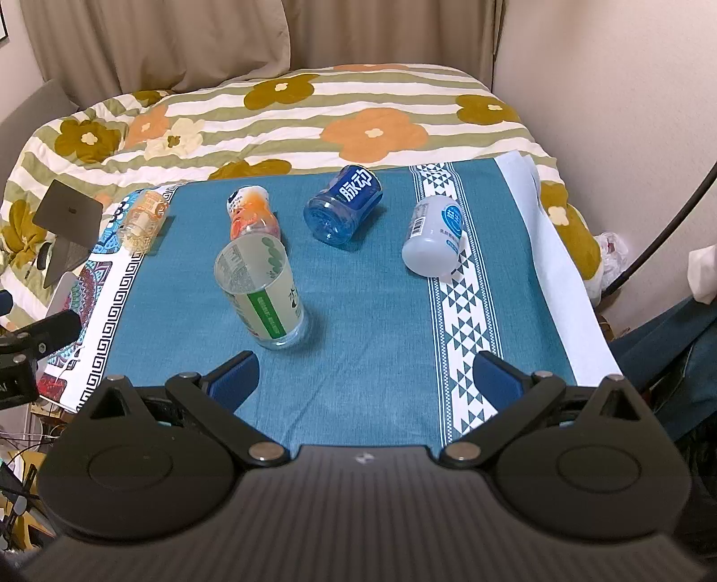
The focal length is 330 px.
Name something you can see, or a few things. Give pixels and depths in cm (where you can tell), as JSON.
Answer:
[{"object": "black cable", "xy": [669, 229]}, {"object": "floral quilt", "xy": [291, 116], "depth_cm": 94.0}, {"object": "teal cloth", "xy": [381, 314], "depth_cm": 34.5}, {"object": "green label", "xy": [261, 296], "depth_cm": 25.0}]

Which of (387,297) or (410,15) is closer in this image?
(387,297)

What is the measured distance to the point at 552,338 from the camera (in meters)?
0.307

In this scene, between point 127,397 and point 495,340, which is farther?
point 495,340

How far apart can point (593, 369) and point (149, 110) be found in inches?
65.08

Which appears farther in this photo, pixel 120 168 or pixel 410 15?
pixel 410 15

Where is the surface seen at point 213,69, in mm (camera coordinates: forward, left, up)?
(1194, 678, 934)

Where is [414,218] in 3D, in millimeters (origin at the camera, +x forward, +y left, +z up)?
(360, -56, 62)

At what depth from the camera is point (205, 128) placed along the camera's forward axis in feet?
3.188

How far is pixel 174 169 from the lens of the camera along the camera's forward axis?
843 millimetres

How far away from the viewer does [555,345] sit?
302 millimetres

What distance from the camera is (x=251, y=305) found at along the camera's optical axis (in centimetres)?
25.5

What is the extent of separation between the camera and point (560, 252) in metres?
0.311

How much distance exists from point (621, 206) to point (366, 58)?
1182mm

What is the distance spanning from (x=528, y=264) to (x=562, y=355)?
4.76 inches

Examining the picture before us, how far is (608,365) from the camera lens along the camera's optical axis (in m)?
0.235

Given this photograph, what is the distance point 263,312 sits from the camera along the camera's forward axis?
0.867 ft

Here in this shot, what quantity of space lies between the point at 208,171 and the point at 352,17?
0.927 metres
